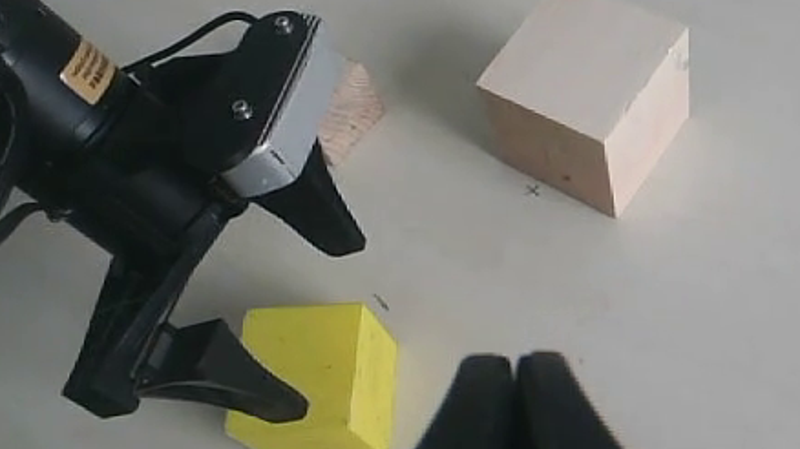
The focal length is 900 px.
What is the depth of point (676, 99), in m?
0.493
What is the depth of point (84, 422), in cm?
49.2
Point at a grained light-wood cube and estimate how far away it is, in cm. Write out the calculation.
Pixel: (355, 108)
Edges: (334, 166), (368, 74)
Span in pixels = √((368 − 334)² + (166 − 74)²) = 98 px
Actual span ≈ 6.1 cm
Distance = focal length × actual span / span in pixels = 900 × 6.1 / 98 = 56.0 cm
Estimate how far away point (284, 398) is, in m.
0.388
